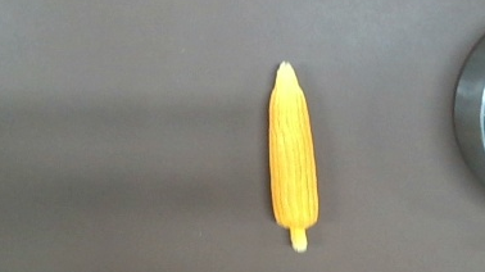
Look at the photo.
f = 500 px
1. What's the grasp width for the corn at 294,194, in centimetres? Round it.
5
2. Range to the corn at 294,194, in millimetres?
531
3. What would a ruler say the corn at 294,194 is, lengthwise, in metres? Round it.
0.21
